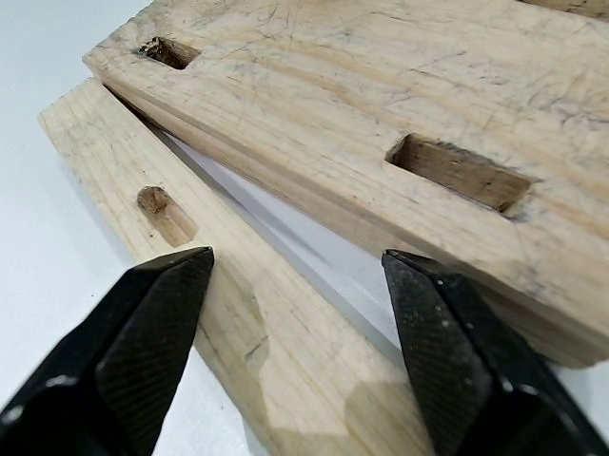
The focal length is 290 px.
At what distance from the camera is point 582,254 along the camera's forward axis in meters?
0.071

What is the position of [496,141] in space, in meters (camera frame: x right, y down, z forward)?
(0.058, -0.031, 0.087)

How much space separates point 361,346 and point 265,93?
0.336 feet

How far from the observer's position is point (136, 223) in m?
0.111

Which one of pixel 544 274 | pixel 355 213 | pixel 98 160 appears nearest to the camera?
pixel 544 274

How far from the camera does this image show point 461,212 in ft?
0.256

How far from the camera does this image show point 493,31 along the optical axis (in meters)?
0.106

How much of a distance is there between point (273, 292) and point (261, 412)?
34mm

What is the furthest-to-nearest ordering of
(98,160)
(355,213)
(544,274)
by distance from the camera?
(98,160) → (355,213) → (544,274)

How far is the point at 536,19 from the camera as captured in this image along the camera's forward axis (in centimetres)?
10.6

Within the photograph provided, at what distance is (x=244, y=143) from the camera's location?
111 mm

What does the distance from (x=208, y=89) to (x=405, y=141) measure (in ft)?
0.287

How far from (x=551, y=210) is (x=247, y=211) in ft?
0.353

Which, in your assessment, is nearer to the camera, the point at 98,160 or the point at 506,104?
the point at 506,104

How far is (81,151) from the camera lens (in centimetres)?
13.0

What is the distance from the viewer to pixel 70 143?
13.4 cm

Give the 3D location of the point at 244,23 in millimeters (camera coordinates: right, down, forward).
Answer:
(-30, -109, 142)

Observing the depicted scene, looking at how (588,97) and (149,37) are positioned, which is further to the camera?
(149,37)

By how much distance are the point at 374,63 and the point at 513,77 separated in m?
0.048

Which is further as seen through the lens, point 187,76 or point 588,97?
point 187,76

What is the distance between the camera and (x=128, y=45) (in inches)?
6.01

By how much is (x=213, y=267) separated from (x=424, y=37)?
0.119m

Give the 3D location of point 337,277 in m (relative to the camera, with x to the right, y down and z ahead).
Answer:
(0.013, 0.014, 0.112)
